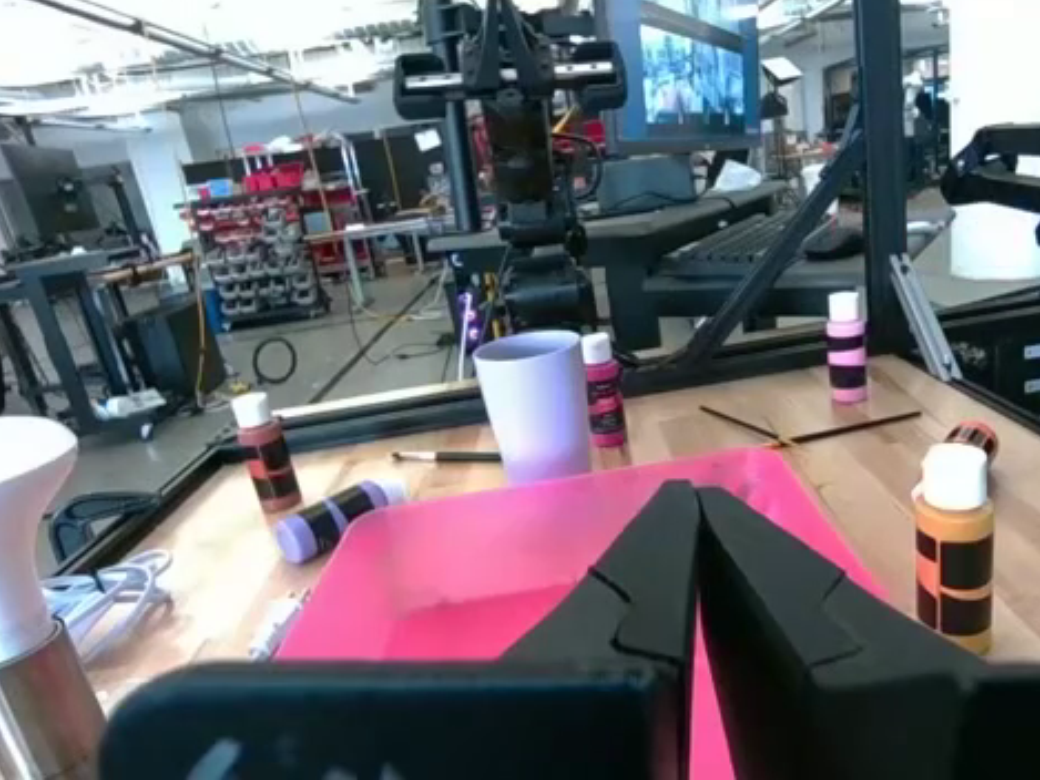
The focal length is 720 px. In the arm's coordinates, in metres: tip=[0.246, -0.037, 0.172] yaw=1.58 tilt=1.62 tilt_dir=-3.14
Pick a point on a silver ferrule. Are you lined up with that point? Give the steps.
Silver ferrule: at (29, 694)
Going straight down, the gripper lands: below the image
Error right in the image ≈ -0.288 m
Error up in the image ≈ 0.152 m
Image right, in the arm's axes = (cos(yaw), sin(yaw)) = (cos(1.58), sin(1.58)) = (-0.009, 1.000)
Image up, in the arm's axes = (-sin(yaw), cos(yaw)) = (-1.000, -0.009)
Move = error right × image right + error up × image up = -0.288 × (-0.009, 1.000) + 0.152 × (-1.000, -0.009) = (-0.149, -0.289) m
New position = tip + move = (0.246, -0.037) + (-0.149, -0.289) = (0.097, -0.326) m
Distance to move = √((-0.149)² + (-0.289)²) = 0.325 m
Lined up (within 0.02 m)? 0.325 ≥ 0.02, so no
